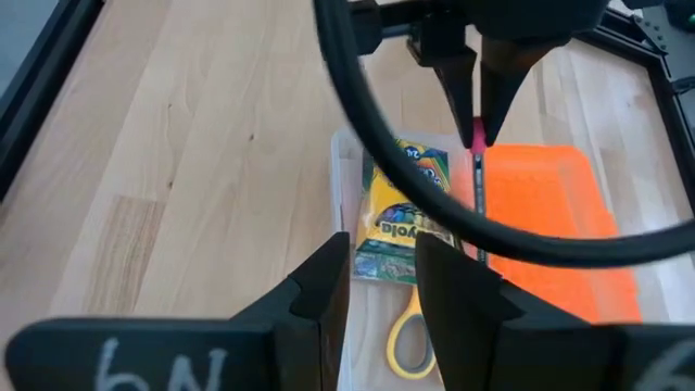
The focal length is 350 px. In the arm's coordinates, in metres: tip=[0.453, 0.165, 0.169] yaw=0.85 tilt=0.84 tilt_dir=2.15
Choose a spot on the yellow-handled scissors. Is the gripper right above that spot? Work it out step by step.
Yellow-handled scissors: pixel (416, 373)
Where the gripper would land: (291, 317)
Offset right in the image ≈ 0.095 m
Offset up in the image ≈ -0.037 m
Image right, in the arm's axes = (cos(yaw), sin(yaw)) = (cos(0.85), sin(0.85)) = (0.660, 0.751)
Image up, in the arm's axes = (-sin(yaw), cos(yaw)) = (-0.751, 0.660)
Move = offset right × image right + offset up × image up = 0.095 × (0.660, 0.751) + (-0.037) × (-0.751, 0.660) = (0.090, 0.047) m
New position = tip + move = (0.453, 0.165) + (0.090, 0.047) = (0.543, 0.212) m
Length of the move = √(0.090² + 0.047²) = 0.102 m
Lined up (within 0.02 m)? 0.102 ≥ 0.02, so no
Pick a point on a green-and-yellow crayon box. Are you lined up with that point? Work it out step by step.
Green-and-yellow crayon box: pixel (392, 222)
Where the gripper would land: (291, 317)
Offset right in the image ≈ 0.064 m
Offset up in the image ≈ 0.066 m
Image right, in the arm's axes = (cos(yaw), sin(yaw)) = (cos(0.85), sin(0.85)) = (0.660, 0.751)
Image up, in the arm's axes = (-sin(yaw), cos(yaw)) = (-0.751, 0.660)
Move = offset right × image right + offset up × image up = 0.064 × (0.660, 0.751) + 0.066 × (-0.751, 0.660) = (-0.007, 0.092) m
New position = tip + move = (0.453, 0.165) + (-0.007, 0.092) = (0.446, 0.257) m
Length of the move = √((-0.007)² + 0.092²) = 0.092 m
Lined up (within 0.02 m)? 0.092 ≥ 0.02, so no
